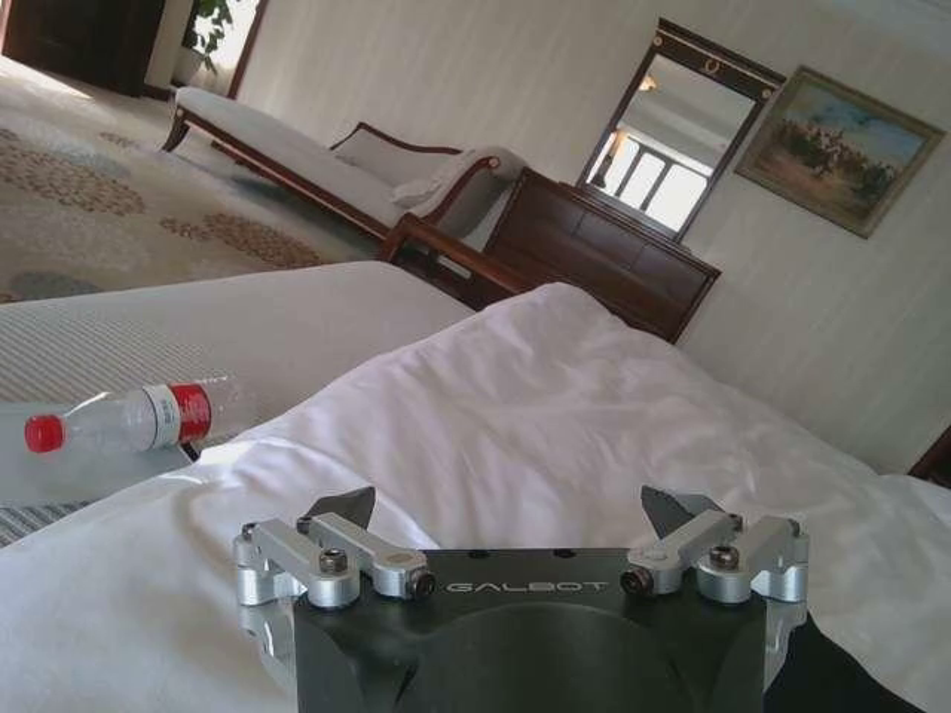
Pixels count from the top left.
Prompt: What's the minimum gripper opening that fits around the plastic bottle at 167,415?
A) 6cm
B) 42cm
C) 22cm
D) 11cm
Response: A)

